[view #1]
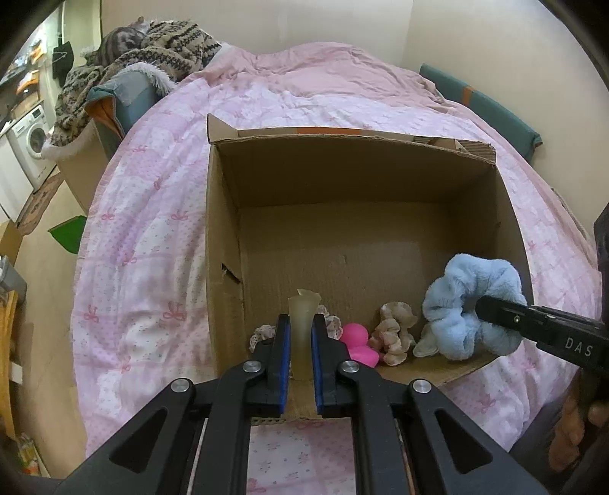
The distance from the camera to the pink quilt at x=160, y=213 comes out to 275 mm.
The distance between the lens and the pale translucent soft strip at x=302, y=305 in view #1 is 130 mm.
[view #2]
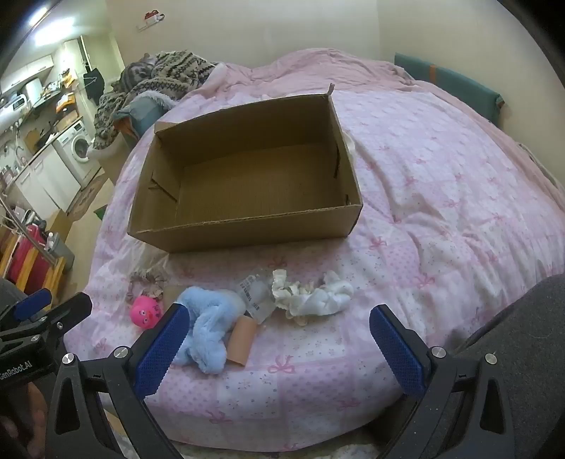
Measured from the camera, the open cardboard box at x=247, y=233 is 253 mm away.
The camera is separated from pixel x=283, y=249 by 289 mm.
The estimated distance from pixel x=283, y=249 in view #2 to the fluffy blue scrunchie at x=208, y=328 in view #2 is 145 mm.
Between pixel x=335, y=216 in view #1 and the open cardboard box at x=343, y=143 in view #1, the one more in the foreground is the open cardboard box at x=343, y=143 in view #1.
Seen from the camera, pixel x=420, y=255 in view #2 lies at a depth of 242 mm.
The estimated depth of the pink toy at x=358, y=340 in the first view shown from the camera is 191 mm.
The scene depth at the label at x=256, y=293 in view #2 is 243 mm.
